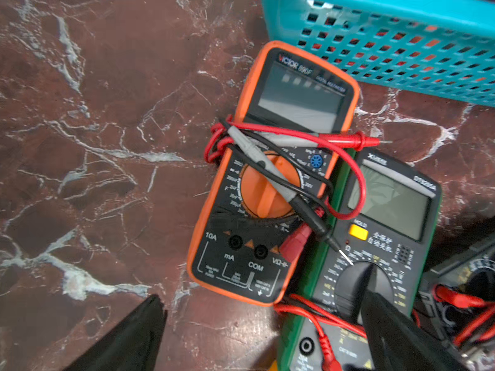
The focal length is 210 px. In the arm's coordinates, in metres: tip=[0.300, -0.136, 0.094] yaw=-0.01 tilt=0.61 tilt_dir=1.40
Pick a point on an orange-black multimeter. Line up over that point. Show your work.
Orange-black multimeter: pixel (298, 93)
Going straight down, the gripper lands at: (255, 271)
Offset right in the picture ≈ 0.029 m
Offset up in the picture ≈ 0.116 m
Picture right, in the arm's axes = (cos(yaw), sin(yaw)) = (cos(-0.01), sin(-0.01)) = (1.000, -0.010)
Picture up, in the arm's axes = (-sin(yaw), cos(yaw)) = (0.010, 1.000)
Move = offset right × picture right + offset up × picture up = 0.029 × (1.000, -0.010) + 0.116 × (0.010, 1.000) = (0.030, 0.116) m
Goal = tip + move = (0.300, -0.136) + (0.030, 0.116) = (0.330, -0.020) m
Distance to move = √(0.030² + 0.116²) = 0.120 m
Lined up before moving (within 0.02 m)? 0.120 ≥ 0.02, so no
